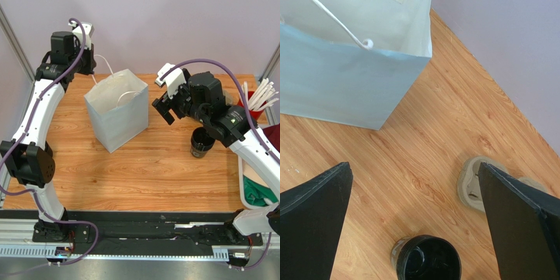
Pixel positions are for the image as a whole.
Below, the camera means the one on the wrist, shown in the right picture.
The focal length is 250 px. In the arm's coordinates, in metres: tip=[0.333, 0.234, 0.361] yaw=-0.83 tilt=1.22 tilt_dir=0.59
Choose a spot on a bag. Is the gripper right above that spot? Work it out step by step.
Bag: at (329, 81)
Spot straight below the gripper: (347, 202)
Error right in the image ≈ -0.055 m
Error up in the image ≈ 0.137 m
Image right, in the arm's axes = (cos(yaw), sin(yaw)) = (cos(-0.83), sin(-0.83)) = (0.675, -0.738)
Image up, in the arm's axes = (-sin(yaw), cos(yaw)) = (0.738, 0.675)
Move = error right × image right + error up × image up = -0.055 × (0.675, -0.738) + 0.137 × (0.738, 0.675) = (0.064, 0.133) m
Goal = tip + move = (0.333, 0.234) + (0.064, 0.133) = (0.397, 0.367) m
Length of the move = √(0.064² + 0.133²) = 0.148 m
Lined up (within 0.02 m)? 0.148 ≥ 0.02, so no
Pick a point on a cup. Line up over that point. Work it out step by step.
Cup: at (426, 259)
Spot straight below the gripper: (347, 202)
Error right in the image ≈ 0.136 m
Error up in the image ≈ -0.097 m
Image right, in the arm's axes = (cos(yaw), sin(yaw)) = (cos(-0.83), sin(-0.83)) = (0.675, -0.738)
Image up, in the arm's axes = (-sin(yaw), cos(yaw)) = (0.738, 0.675)
Move = error right × image right + error up × image up = 0.136 × (0.675, -0.738) + (-0.097) × (0.738, 0.675) = (0.020, -0.166) m
Goal = tip + move = (0.333, 0.234) + (0.020, -0.166) = (0.353, 0.068) m
Length of the move = √(0.020² + (-0.166)²) = 0.167 m
Lined up before the move (within 0.02 m)? 0.167 ≥ 0.02, so no
